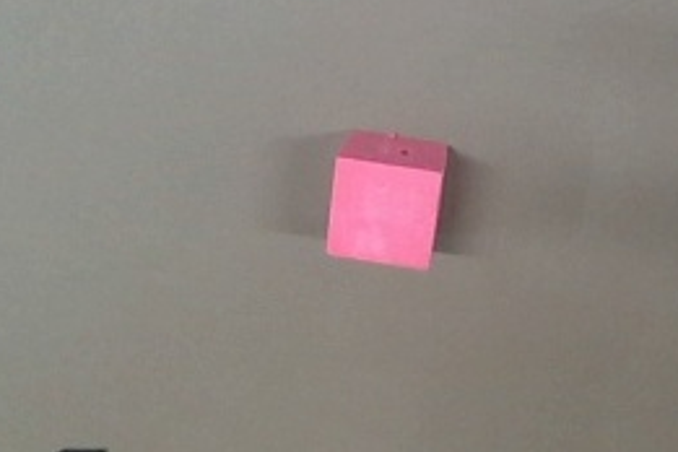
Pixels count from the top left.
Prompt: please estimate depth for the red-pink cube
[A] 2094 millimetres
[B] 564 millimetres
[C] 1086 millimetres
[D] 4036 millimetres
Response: B

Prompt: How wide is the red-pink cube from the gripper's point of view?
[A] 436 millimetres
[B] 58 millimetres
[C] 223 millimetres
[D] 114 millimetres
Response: B

